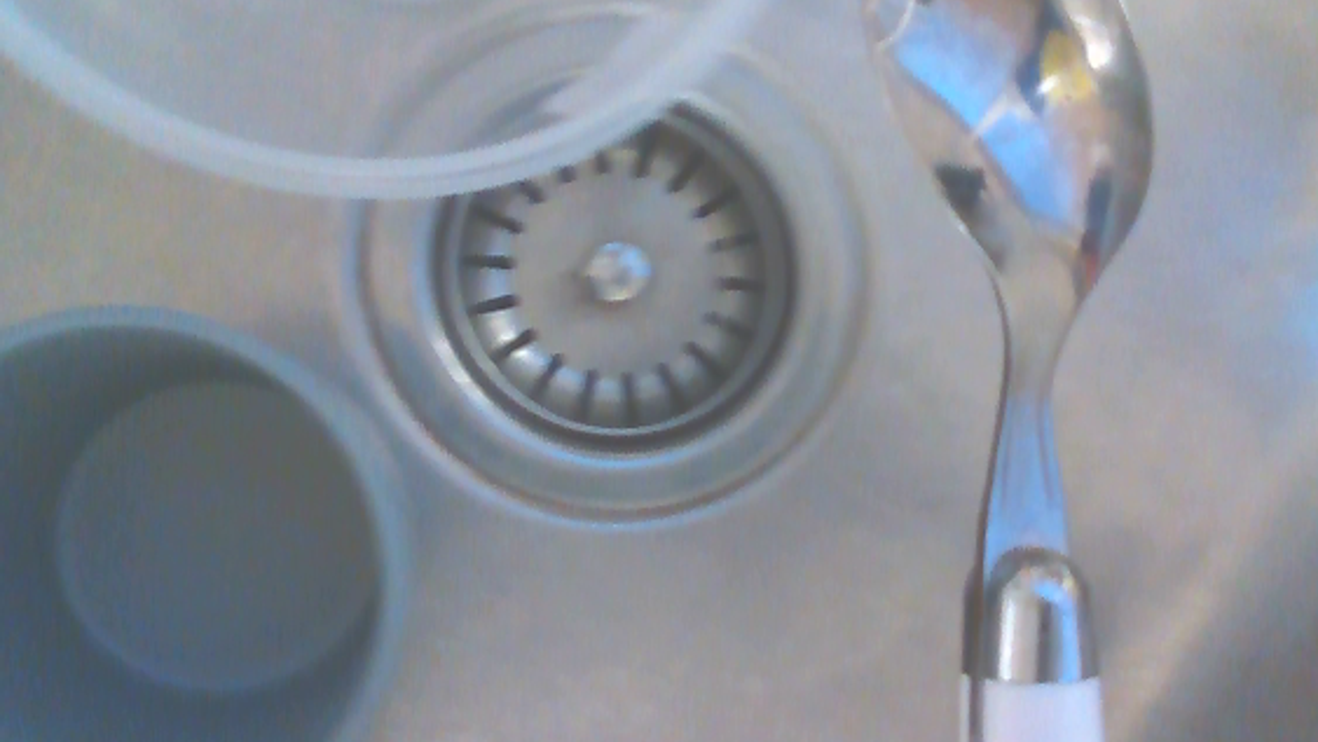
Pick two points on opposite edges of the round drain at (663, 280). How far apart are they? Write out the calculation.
Real size ≈ 7.8 cm
Edges: (465, 359), (785, 233)
Apparent size = √((785 - 465)² + (359 - 233)²) = 344 px
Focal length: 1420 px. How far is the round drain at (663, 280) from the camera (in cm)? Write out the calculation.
Distance = focal length · real size / apparent size = 1420 · 7.8 / 344 = 32.2 cm
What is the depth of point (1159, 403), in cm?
32.9
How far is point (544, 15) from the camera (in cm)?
31.3
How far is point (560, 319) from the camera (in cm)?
32.0
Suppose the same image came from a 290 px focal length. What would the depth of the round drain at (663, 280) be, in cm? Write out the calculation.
Distance = focal length · real size / apparent size = 290 · 7.8 / 344 = 6.6 cm
